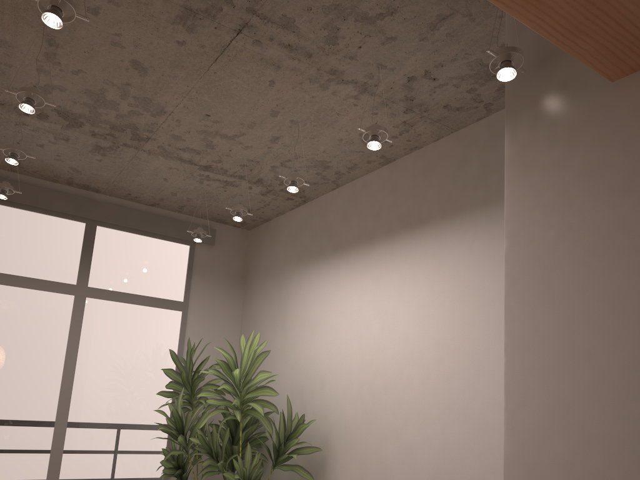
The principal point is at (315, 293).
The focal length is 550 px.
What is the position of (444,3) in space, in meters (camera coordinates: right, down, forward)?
(0.57, -1.30, 2.47)

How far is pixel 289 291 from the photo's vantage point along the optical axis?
16.8ft

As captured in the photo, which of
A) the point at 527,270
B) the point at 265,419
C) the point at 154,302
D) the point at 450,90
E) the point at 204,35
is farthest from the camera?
the point at 154,302

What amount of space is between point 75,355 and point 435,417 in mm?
3310

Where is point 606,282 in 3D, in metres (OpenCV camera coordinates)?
(0.98, -0.04, 1.85)

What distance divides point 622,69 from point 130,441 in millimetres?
4782

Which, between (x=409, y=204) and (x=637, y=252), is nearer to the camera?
(x=637, y=252)

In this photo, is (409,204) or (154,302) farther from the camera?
(154,302)

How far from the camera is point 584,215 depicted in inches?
77.2

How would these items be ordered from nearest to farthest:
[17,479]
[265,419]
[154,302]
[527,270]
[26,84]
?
[527,270]
[26,84]
[265,419]
[17,479]
[154,302]

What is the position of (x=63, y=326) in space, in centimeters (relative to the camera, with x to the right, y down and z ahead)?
(-226, 30, 494)

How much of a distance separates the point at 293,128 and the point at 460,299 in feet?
5.19

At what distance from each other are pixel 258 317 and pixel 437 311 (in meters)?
2.49

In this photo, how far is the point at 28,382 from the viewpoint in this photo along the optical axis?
15.5 ft

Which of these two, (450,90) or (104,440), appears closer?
(450,90)

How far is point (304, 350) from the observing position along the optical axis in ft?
15.5

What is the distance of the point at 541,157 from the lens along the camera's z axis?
2154 mm

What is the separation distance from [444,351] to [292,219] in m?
2.41

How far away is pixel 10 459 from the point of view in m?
4.60

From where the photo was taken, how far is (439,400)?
3.35m

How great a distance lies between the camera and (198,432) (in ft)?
13.4

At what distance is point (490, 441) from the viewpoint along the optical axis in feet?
9.82

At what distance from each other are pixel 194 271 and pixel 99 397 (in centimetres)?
153
